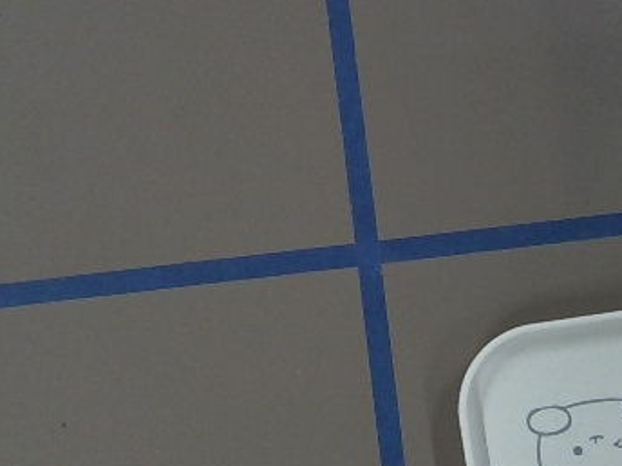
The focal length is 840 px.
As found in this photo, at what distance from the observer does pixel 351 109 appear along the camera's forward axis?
0.36 metres

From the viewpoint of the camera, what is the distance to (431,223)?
0.35 meters

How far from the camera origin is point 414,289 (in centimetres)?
35.1

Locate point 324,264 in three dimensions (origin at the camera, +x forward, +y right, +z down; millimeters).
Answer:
(353, 6, 13)

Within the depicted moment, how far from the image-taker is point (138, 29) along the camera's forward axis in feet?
1.20

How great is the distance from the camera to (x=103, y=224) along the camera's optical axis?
0.36m

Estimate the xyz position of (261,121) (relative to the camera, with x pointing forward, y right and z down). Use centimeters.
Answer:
(36.0, -2.1, -4.7)

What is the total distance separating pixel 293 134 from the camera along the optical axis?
0.36 m

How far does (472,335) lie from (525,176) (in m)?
0.07

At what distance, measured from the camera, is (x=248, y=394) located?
349mm

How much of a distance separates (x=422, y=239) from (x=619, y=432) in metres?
0.12

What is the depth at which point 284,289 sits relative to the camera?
1.158 feet

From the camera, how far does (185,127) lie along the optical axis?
1.184ft

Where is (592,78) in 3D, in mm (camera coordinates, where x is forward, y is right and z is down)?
(358, 121, -66)

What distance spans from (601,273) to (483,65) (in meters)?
0.10

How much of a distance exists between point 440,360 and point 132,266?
134mm
